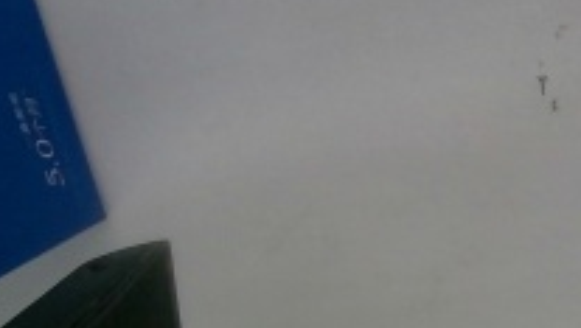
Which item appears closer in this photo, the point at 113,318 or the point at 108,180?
the point at 113,318

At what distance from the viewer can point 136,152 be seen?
256mm

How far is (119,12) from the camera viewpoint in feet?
0.815

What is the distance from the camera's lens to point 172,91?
251 millimetres

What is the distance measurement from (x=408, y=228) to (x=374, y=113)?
0.049 m

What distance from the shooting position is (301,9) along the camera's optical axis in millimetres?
239

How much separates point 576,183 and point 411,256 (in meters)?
0.075

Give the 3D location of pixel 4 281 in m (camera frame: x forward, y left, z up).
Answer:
(0.273, 0.118, -0.050)

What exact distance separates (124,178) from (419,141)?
119mm

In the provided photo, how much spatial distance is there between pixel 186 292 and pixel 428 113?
125 millimetres

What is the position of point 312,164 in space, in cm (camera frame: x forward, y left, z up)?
(24.8, -1.0, 0.0)

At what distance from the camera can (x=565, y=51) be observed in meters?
0.228

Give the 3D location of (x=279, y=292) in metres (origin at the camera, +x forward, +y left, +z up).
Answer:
(0.258, 0.004, -0.055)

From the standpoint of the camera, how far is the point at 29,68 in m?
0.232

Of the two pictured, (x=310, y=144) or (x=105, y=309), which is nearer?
(x=105, y=309)

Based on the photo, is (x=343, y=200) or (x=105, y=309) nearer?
(x=105, y=309)

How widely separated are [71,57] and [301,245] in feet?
0.373

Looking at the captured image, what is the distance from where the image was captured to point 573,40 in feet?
0.745

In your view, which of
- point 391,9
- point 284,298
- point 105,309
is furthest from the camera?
point 284,298

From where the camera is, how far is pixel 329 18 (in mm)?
238

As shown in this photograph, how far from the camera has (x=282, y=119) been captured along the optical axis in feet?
0.810

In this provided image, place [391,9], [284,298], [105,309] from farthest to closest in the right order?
[284,298]
[391,9]
[105,309]

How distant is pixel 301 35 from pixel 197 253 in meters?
0.098
